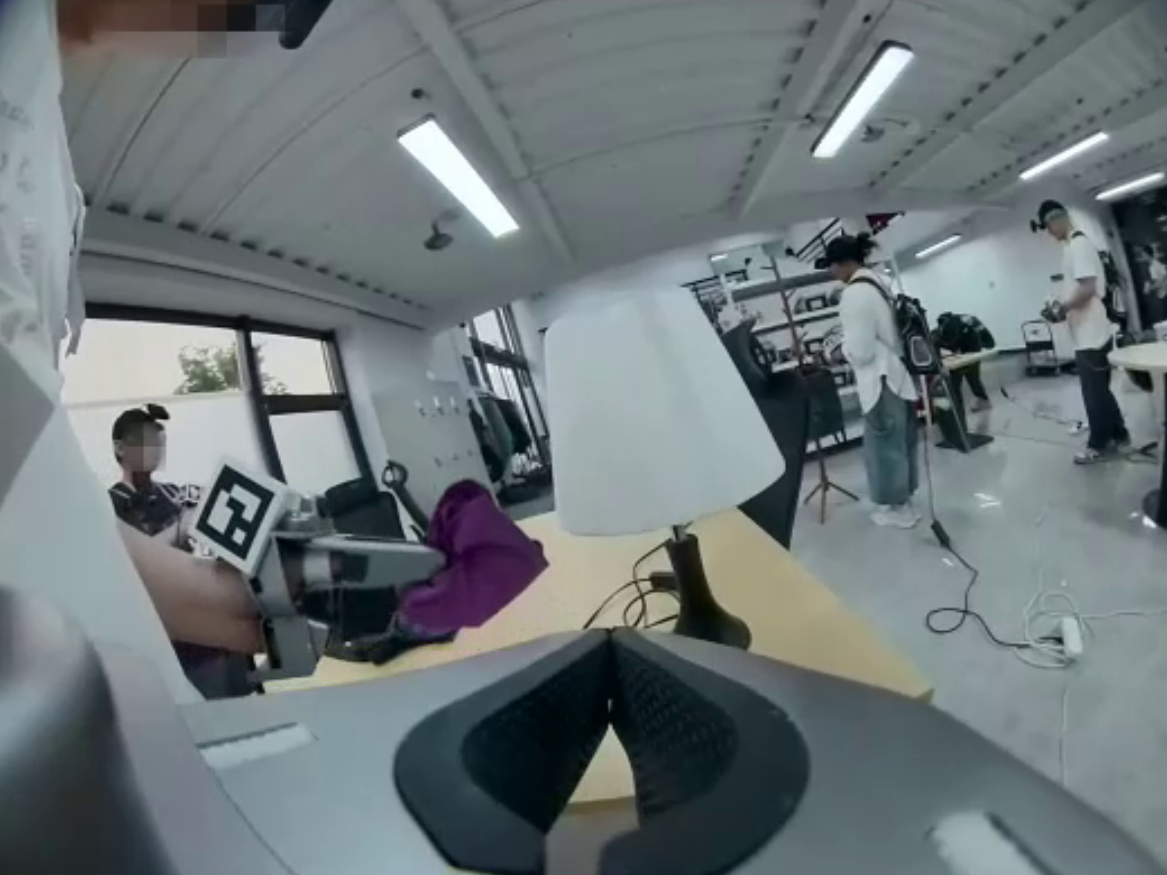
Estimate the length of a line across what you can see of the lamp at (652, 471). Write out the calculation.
Real size ≈ 17.5 cm
Edges: (554, 480), (782, 461)
Apparent size = √((782 − 554)² + (480 − 461)²) = 229 px
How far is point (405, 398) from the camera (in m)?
2.759
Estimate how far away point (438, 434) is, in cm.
298.8
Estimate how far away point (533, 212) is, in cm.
244.2
